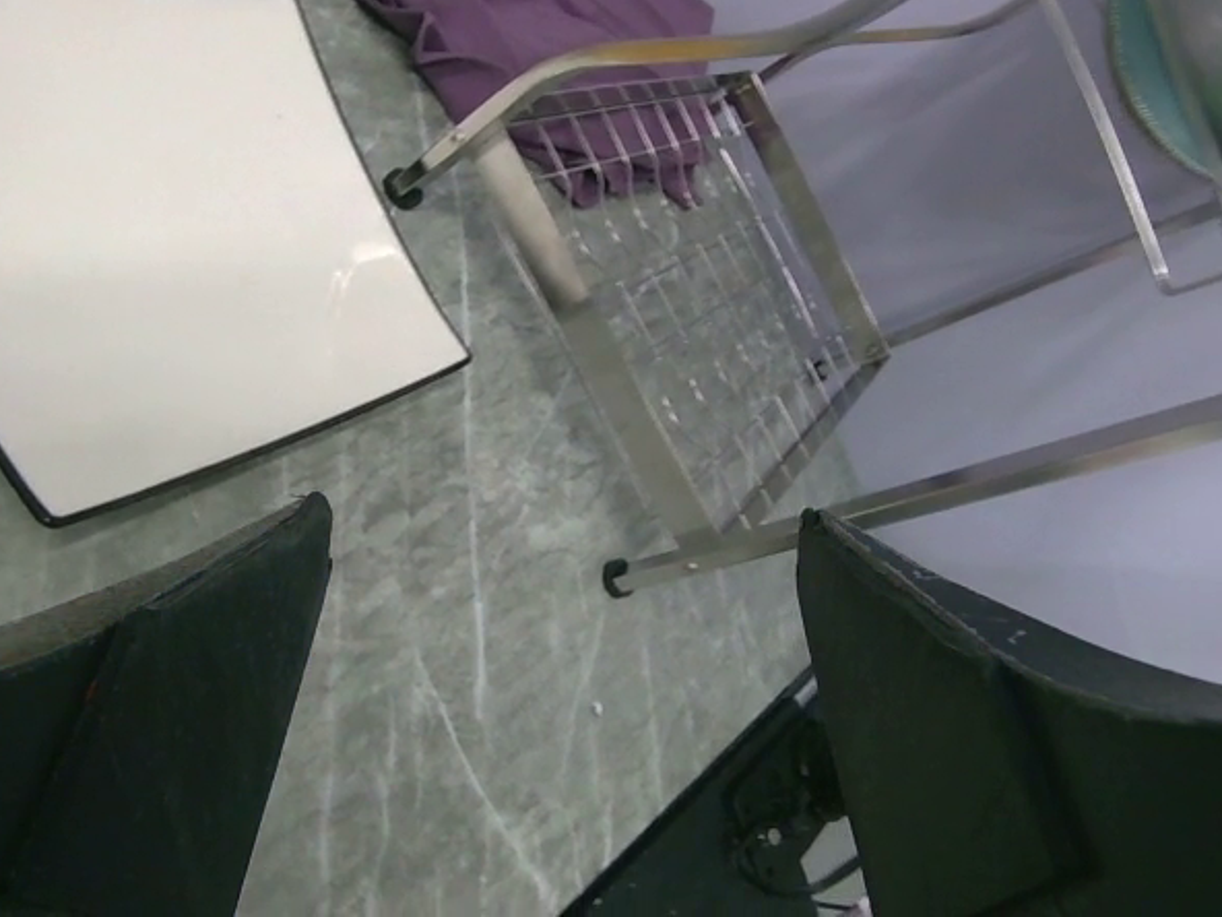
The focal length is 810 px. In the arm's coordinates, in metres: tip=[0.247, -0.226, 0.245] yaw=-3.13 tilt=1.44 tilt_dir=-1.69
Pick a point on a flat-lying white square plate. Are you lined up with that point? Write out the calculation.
Flat-lying white square plate: pixel (180, 286)
Going straight down, the gripper lands at: (134, 682)
Error right in the image: about -0.030 m, ignoring height (the point only appears right of the landing spot because of the viewpoint)
Error up in the image: about 0.154 m
Image right, in the arm's axes = (cos(yaw), sin(yaw)) = (cos(-3.13), sin(-3.13)) = (-1.000, -0.012)
Image up, in the arm's axes = (-sin(yaw), cos(yaw)) = (0.012, -1.000)
Move = error right * image right + error up * image up = -0.030 * (-1.000, -0.012) + 0.154 * (0.012, -1.000) = (0.032, -0.154) m
New position = tip + move = (0.247, -0.226) + (0.032, -0.154) = (0.279, -0.380) m
Length of the move = sqrt(0.032^2 + (-0.154)^2) = 0.157 m
Lined up (within 0.02 m)? 0.157 >= 0.02, so no
